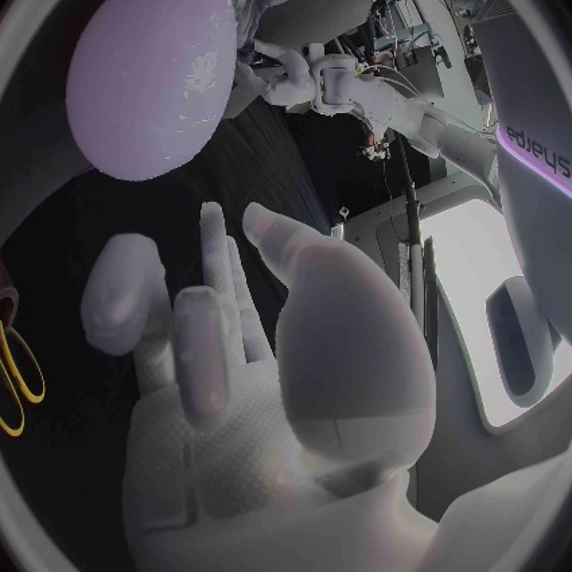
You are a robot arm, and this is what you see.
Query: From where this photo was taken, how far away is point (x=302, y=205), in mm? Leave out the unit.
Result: 2080
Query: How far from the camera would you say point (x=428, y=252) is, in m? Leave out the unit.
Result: 0.498
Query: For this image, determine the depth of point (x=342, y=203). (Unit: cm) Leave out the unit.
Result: 284.9
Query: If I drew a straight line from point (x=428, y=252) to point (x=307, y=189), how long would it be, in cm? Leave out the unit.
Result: 220.2
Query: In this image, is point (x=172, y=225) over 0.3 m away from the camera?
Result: yep
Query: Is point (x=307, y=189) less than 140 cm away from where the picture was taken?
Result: nope
